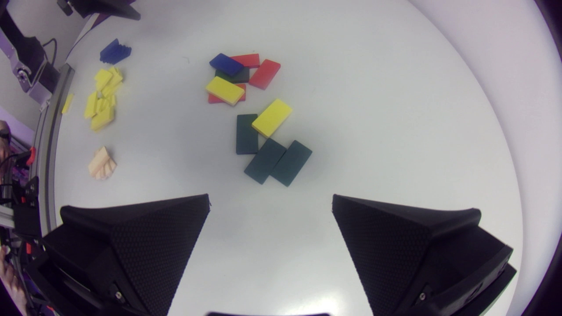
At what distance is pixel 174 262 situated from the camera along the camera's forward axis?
0.07m

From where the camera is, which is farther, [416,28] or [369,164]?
[416,28]

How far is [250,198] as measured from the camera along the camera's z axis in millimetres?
183

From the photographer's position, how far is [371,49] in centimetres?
25.0

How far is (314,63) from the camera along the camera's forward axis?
0.776 feet

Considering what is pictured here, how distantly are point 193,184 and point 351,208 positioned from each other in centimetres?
15.3

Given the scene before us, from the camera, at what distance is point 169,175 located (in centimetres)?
19.0

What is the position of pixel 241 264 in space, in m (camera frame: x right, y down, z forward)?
(-0.029, 0.107, 0.161)

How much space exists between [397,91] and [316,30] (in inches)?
5.80

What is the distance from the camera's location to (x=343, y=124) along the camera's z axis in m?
0.21

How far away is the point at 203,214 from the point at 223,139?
0.11 meters

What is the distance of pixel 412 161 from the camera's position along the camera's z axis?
7.55 inches

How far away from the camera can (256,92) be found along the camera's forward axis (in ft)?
0.73

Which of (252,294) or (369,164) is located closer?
(252,294)

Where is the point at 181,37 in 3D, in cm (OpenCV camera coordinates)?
(-14.7, -17.8, 26.4)

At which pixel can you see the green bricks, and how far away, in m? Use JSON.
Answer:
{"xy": [281, 164], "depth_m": 0.188}

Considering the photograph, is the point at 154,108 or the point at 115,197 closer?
the point at 115,197

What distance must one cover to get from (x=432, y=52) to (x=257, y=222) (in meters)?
0.42
